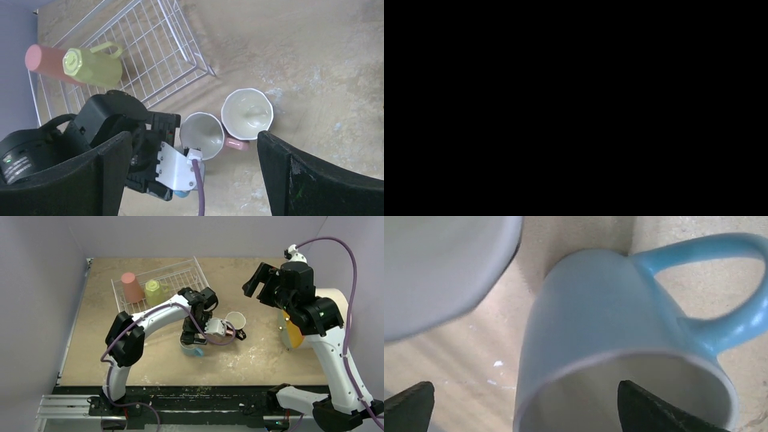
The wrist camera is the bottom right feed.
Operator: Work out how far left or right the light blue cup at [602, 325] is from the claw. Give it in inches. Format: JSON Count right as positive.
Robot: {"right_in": 1.1}
